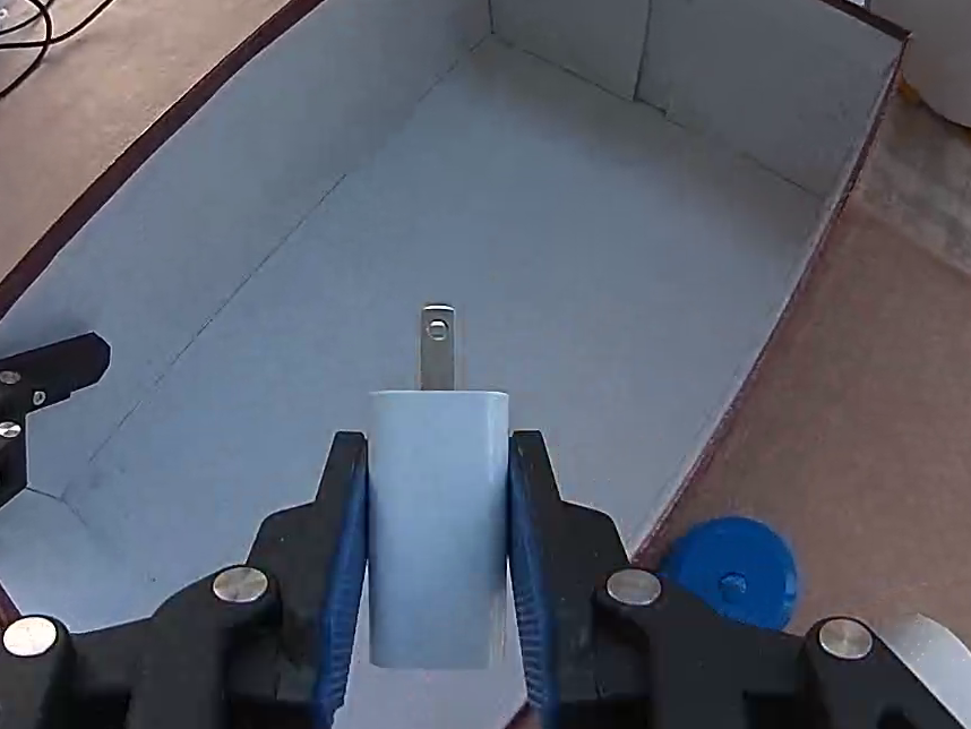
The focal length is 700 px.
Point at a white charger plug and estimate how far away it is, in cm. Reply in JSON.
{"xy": [439, 529], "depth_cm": 9.9}
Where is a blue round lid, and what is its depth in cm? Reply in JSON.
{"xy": [733, 574], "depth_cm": 20.3}
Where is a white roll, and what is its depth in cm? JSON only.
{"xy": [943, 676], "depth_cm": 14.2}
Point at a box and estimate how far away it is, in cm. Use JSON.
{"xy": [434, 166], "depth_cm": 31.0}
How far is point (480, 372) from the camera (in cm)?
26.2
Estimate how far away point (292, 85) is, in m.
0.248
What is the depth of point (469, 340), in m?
0.269
